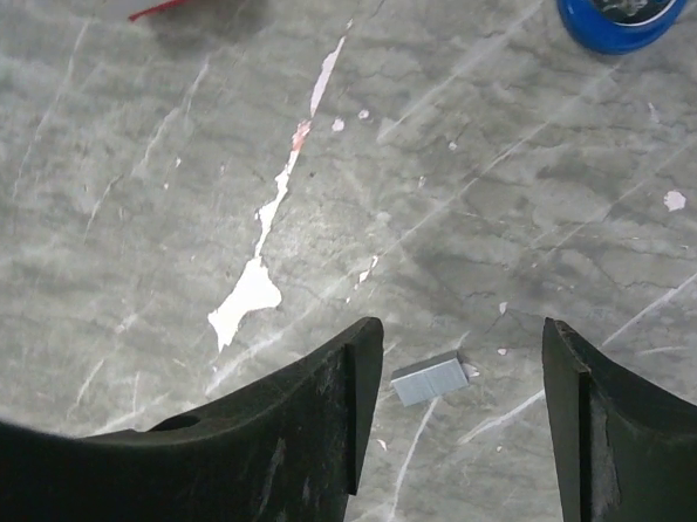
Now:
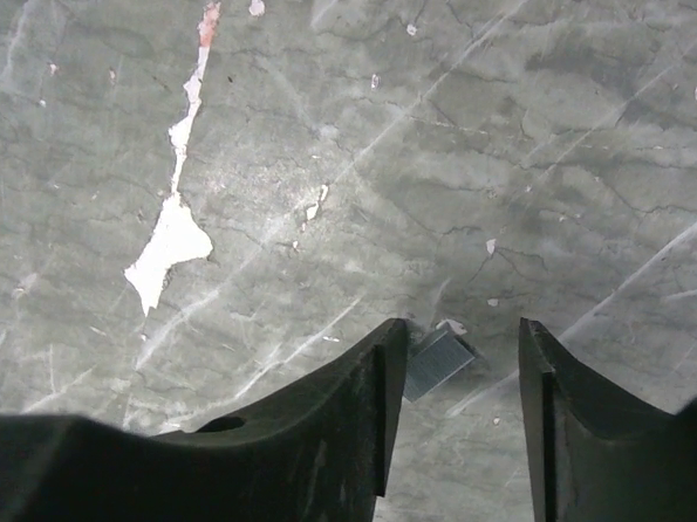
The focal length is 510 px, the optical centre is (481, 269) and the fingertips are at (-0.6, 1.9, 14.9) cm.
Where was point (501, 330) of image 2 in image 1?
[507, 374]
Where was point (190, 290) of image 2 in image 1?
[258, 333]
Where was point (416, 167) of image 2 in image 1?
[448, 246]
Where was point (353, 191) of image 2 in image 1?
[398, 261]
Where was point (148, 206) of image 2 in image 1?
[234, 266]
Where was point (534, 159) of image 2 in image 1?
[540, 243]
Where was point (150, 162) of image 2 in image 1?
[241, 232]
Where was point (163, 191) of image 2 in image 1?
[248, 255]
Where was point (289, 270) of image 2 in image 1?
[341, 320]
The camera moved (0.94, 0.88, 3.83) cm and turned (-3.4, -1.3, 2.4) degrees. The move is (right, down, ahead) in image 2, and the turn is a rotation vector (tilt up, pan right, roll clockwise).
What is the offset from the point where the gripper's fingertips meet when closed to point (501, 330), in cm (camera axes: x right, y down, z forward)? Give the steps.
In image 1: (507, 374)
Lens distortion: small
Without the rotation = (507, 374) rotated by (3.4, 1.3, -2.4) degrees = (522, 342)
Shift in x = 522 - 501 = 21 px
Pixels from centre = 522 - 481 = 41 px
Depth = (focal length × move right - pixels from centre × move ahead) / shift = (510 × 0.94 - 41 × 3.83) / 21 = (479.4 - 157.03) / 21 = 322.37 / 21 = 15.4 cm
Right of the camera = (x - centre x) × depth / focal length = (501 - 481) × 15.4 / 510 = 0.6 cm
Down from the camera = (y - centre y) × depth / focal length = (330 - 269) × 15.4 / 510 = 1.8 cm
Offset = (right, down, depth) - fingertips = (0.6, 1.8, 15.4) - (-0.6, 1.9, 14.9) = (1.2, -0.1, 0.5) cm
Would closing now pinch that exact spot? yes
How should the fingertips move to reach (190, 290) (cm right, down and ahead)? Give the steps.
In image 1: (258, 333)
Lens distortion: small
Without the rotation = (258, 333) rotated by (3.4, 1.3, -2.4) degrees = (275, 311)
Shift in x = 275 - 190 = 85 px
Pixels from centre = 275 - 481 = -206 px
Depth = (focal length × move right - pixels from centre × move ahead) / shift = (510 × 0.94 - (-206) × 3.83) / 85 = (479.4 - (-788.98)) / 85 = 1268.38 / 85 = 14.9 cm
Right of the camera = (x - centre x) × depth / focal length = (190 - 481) × 14.9 / 510 = -8.5 cm
Down from the camera = (y - centre y) × depth / focal length = (290 - 269) × 14.9 / 510 = 0.6 cm
Offset = (right, down, depth) - fingertips = (-8.5, 0.6, 14.9) - (-0.6, 1.9, 14.9) = (-7.9, -1.3, 0.0) cm
Would closing now pinch that exact spot? no
